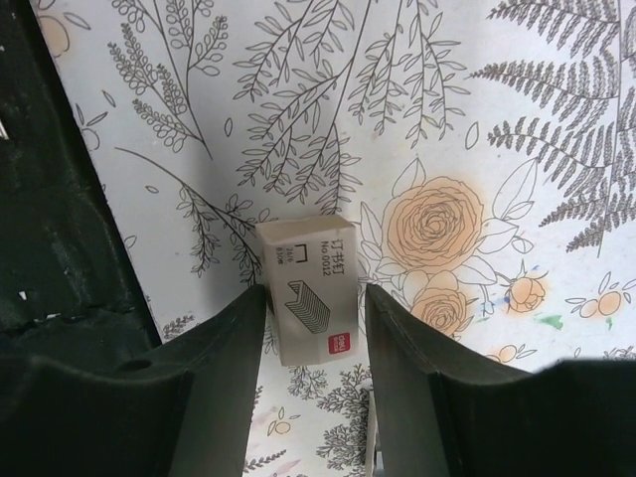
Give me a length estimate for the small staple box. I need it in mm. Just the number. 56
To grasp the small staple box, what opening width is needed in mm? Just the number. 31
